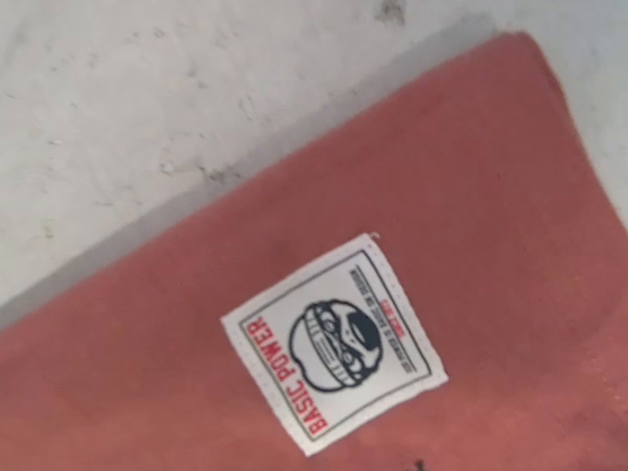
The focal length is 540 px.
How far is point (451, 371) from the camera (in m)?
0.138
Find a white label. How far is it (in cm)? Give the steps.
Pixel: (330, 343)
Edges: (259, 386), (410, 304)
Size in the image = √((410 − 259)² + (386 − 304)²) = 172 px
True size ≈ 4.4 cm
Depth = focal length × true size ÷ size in the image = 540 × 4.4 ÷ 172 = 13.8 cm
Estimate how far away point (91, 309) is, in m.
0.140
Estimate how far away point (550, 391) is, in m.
0.136
